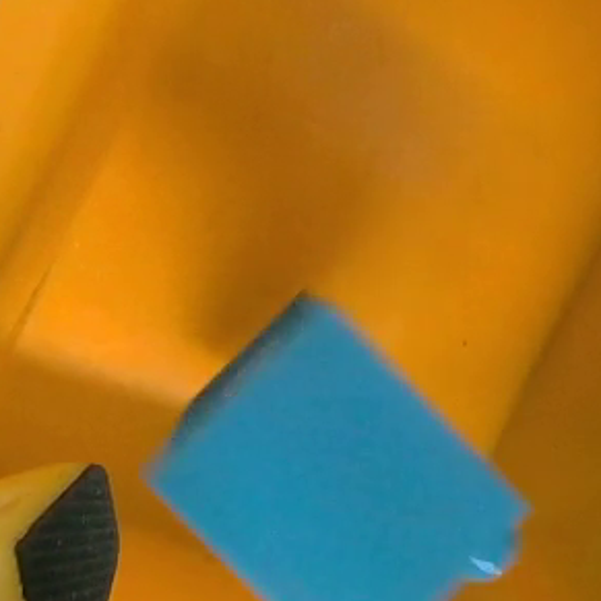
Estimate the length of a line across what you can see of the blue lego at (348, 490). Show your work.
True span ~ 3.3 cm
Endpoints: (252, 586), (431, 408)
Span in pixels = sqrt((431 - 252)**2 + (586 - 408)**2) = 252 px
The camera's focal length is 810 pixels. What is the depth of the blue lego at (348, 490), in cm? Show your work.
Distance = focal length * true span / span in pixels = 810 * 3.3 / 252 = 10.6 cm
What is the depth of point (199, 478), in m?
0.110
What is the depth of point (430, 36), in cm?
15.4
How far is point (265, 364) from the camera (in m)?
0.114
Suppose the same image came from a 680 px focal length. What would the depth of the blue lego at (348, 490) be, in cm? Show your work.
Distance = focal length * true span / span in pixels = 680 * 3.3 / 252 = 8.9 cm
